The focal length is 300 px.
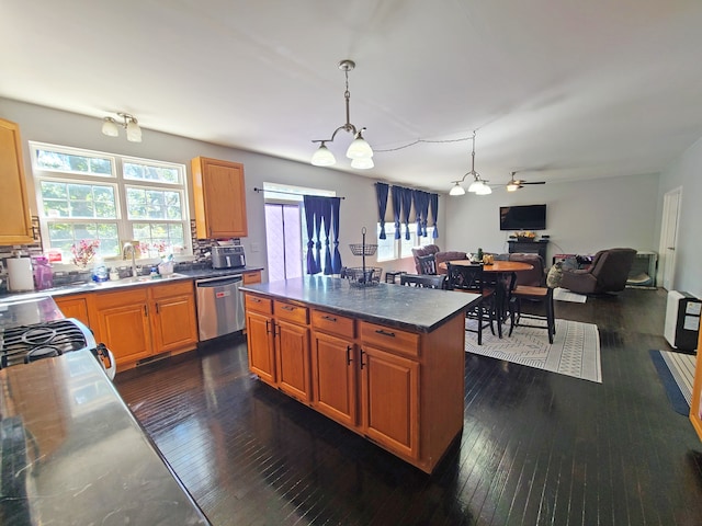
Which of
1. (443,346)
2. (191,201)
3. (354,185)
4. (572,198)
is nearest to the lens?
(443,346)

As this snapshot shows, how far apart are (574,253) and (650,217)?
1.67 metres

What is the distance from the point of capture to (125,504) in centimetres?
51

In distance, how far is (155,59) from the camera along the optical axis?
2.10 m

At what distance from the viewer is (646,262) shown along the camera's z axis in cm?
675

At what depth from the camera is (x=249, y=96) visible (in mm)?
2676

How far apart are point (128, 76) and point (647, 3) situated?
335 cm

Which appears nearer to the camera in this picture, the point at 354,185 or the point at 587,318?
the point at 587,318

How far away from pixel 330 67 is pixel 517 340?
345 cm

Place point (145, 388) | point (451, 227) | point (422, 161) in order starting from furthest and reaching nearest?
point (451, 227)
point (422, 161)
point (145, 388)

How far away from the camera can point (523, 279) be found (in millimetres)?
6082

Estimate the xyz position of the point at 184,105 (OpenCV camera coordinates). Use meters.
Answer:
(-1.55, -1.46, 2.83)

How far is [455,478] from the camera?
5.53 ft

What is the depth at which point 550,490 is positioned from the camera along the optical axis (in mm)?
1588

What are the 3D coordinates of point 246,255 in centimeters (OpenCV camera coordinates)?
(-154, -10, 447)

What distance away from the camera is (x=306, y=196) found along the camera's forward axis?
516 cm

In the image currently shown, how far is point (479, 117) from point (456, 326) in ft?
8.09

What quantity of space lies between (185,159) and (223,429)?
3.21 meters

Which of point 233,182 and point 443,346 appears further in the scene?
point 233,182

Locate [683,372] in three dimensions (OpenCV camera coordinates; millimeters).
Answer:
(3014, 988, 2758)

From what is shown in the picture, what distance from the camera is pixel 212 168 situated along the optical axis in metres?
3.79

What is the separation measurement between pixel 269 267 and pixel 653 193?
28.7ft

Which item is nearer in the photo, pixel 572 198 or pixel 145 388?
pixel 145 388
